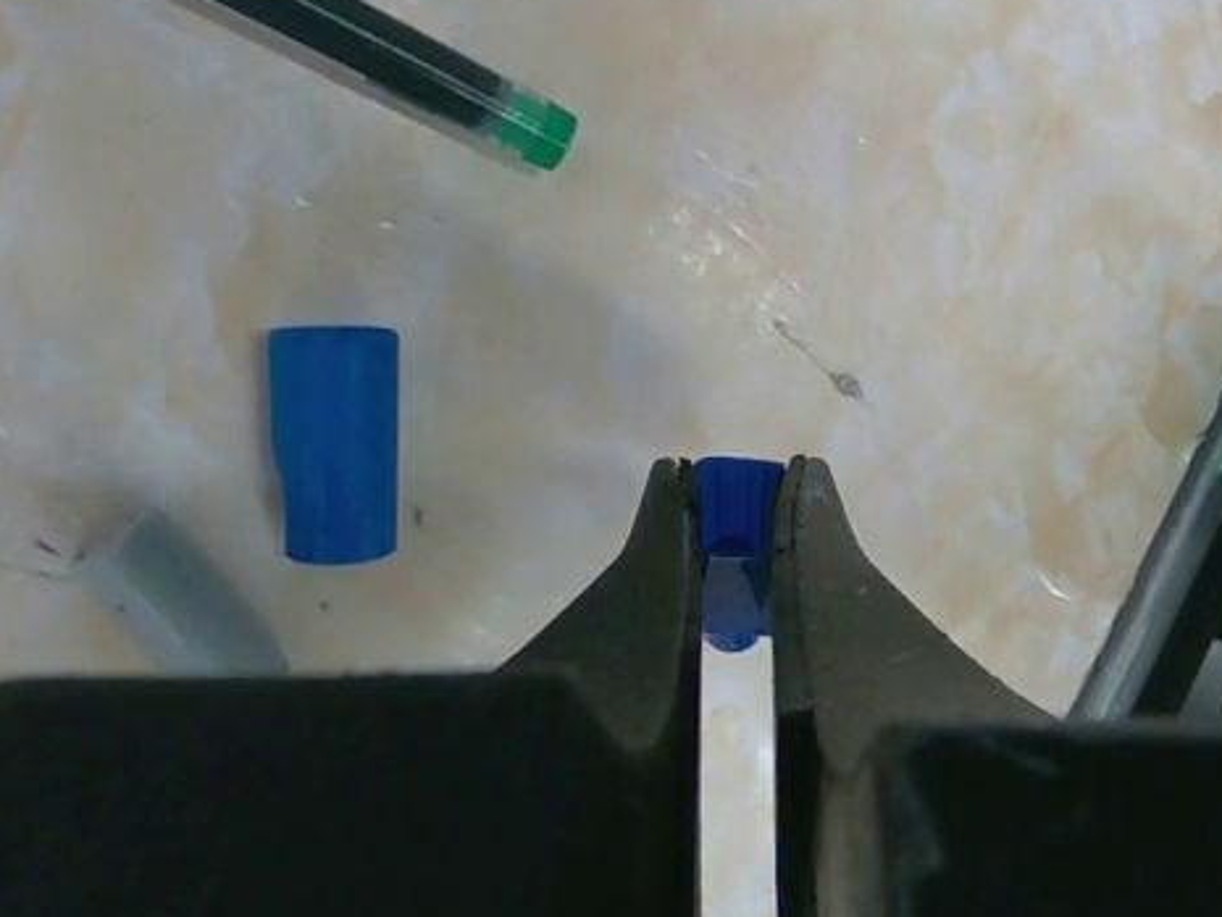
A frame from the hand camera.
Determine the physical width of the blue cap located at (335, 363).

1.7 cm

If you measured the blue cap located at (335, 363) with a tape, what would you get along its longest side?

3.2 cm

